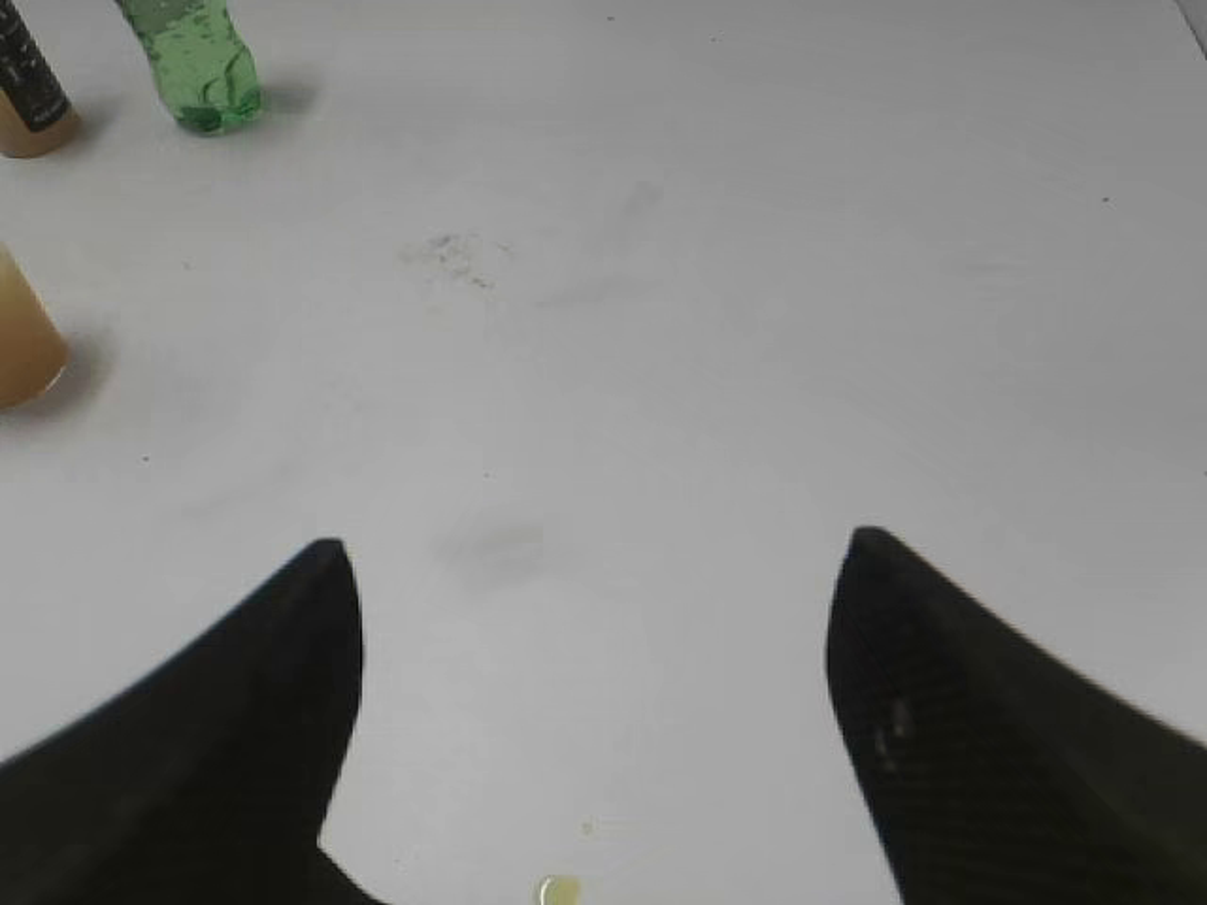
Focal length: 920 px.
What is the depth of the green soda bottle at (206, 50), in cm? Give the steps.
True size ≈ 5.4 cm
Edges: (154, 74), (238, 36)
Apparent size = sqrt((238 - 154)^2 + (74 - 36)^2) = 92 px
Distance from the camera = focal length * true size / apparent size = 920 * 5.4 / 92 = 54.0 cm
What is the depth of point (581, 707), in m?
0.336
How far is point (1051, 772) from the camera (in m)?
0.073
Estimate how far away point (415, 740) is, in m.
0.333
